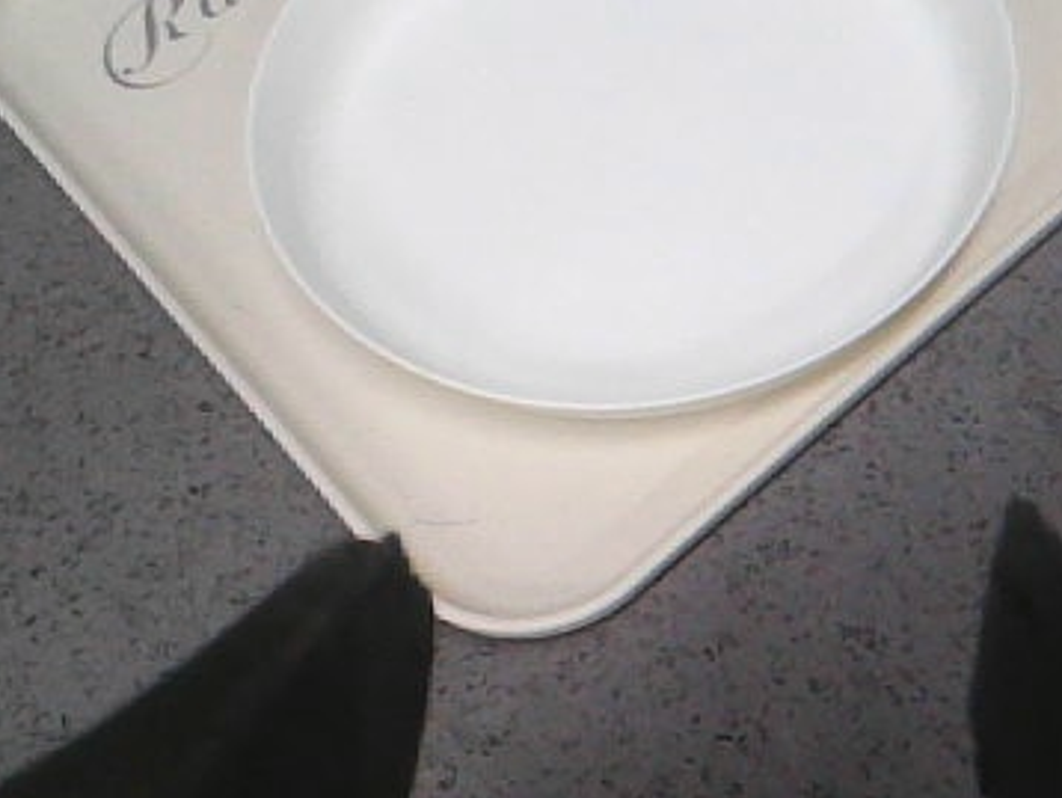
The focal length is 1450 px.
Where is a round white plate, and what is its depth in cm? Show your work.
Pixel: (636, 108)
Edges: (250, 115), (1013, 115)
Apparent span = 1013 - 250 = 763 px
Physical span: about 18.2 cm
Distance = focal length * physical span / apparent span = 1450 * 18.2 / 763 = 34.6 cm
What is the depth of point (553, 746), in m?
0.28
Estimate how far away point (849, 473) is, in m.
0.31
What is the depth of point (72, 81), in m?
0.39
